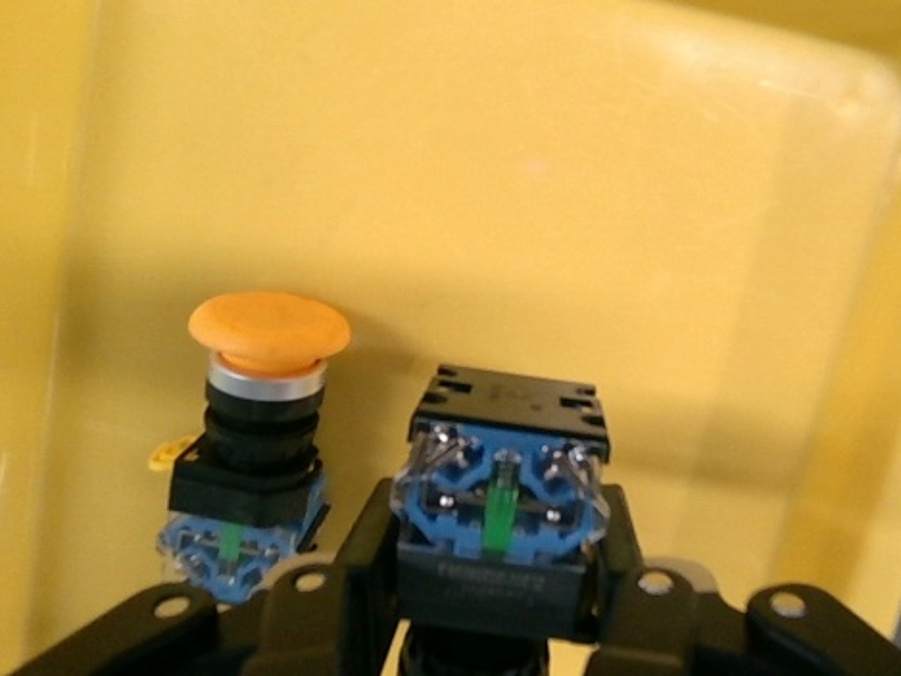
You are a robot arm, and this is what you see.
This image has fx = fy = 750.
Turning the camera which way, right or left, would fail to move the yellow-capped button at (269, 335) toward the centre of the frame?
right
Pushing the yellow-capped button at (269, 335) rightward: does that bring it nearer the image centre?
yes
